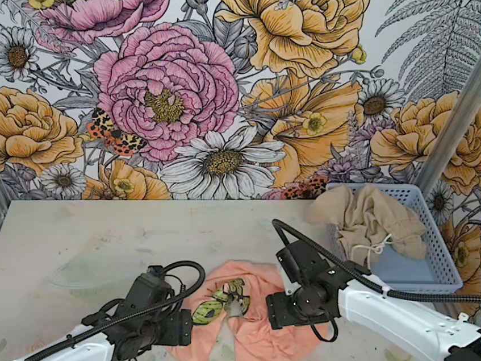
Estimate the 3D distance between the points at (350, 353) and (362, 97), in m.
0.595
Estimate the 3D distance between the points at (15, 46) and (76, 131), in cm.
23.3
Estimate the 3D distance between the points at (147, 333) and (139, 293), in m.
0.078
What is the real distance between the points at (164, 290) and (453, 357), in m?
0.407
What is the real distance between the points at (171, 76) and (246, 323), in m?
0.583
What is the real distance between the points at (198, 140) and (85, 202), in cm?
39.7
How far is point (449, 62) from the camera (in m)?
0.964
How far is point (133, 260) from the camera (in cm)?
111.0
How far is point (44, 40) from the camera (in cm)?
92.1
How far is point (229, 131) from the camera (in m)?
1.089
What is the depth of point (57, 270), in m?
1.085
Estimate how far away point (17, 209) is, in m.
1.232
